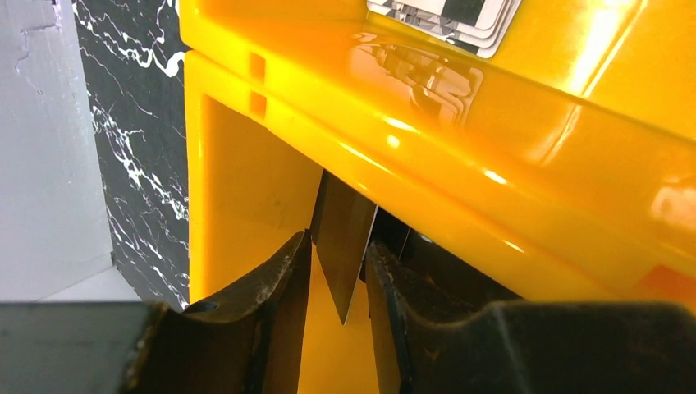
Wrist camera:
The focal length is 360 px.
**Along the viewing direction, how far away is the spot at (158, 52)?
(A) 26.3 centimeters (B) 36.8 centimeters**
A

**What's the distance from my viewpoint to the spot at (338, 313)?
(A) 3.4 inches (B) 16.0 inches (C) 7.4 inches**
C

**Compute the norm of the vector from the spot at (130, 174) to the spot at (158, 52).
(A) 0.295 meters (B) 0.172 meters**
B

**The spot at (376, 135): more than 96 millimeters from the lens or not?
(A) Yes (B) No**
B

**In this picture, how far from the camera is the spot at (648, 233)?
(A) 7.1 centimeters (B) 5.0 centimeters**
B

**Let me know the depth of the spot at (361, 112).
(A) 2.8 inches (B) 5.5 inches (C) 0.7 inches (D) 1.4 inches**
A

